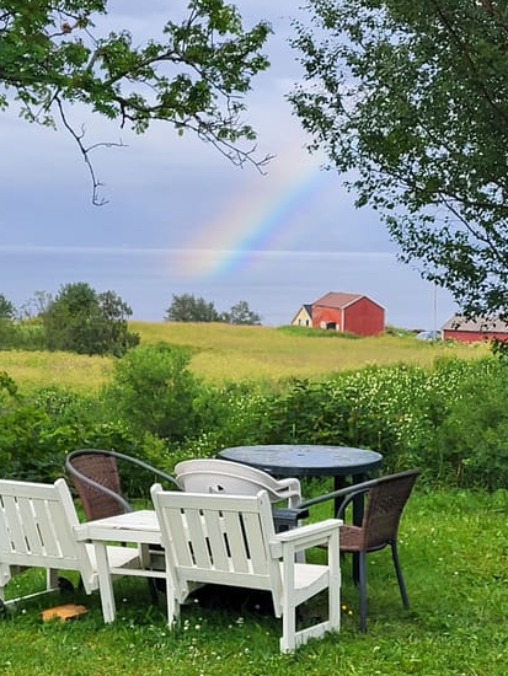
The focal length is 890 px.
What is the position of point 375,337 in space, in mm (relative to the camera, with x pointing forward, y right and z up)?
(15385, 2111, 11)

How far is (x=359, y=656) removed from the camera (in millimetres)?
3570

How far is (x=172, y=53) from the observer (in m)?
8.21

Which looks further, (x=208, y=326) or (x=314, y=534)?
(x=208, y=326)

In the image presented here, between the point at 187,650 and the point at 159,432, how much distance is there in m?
5.78

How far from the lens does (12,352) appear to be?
45.8 ft

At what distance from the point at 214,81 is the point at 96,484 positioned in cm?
507

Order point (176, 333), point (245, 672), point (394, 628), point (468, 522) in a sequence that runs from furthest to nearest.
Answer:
point (176, 333)
point (468, 522)
point (394, 628)
point (245, 672)

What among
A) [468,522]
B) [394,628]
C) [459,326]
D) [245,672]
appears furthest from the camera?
[459,326]

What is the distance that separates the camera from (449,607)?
4344 millimetres

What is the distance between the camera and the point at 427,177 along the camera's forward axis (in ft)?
22.4

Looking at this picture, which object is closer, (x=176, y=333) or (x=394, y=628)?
(x=394, y=628)

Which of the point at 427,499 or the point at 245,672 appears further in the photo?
the point at 427,499

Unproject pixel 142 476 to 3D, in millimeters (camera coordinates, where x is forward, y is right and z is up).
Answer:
(7823, -990, -1223)

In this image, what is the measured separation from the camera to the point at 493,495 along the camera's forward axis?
7442 millimetres

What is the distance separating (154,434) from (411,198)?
3.93m

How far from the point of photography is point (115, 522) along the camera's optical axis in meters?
4.18

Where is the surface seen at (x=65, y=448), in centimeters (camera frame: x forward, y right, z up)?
(766, -163, -95)

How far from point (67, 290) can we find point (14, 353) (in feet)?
9.95

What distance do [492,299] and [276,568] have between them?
3990 millimetres

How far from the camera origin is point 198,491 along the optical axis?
4.22m

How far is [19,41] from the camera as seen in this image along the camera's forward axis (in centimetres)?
660

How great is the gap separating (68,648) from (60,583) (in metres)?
0.93
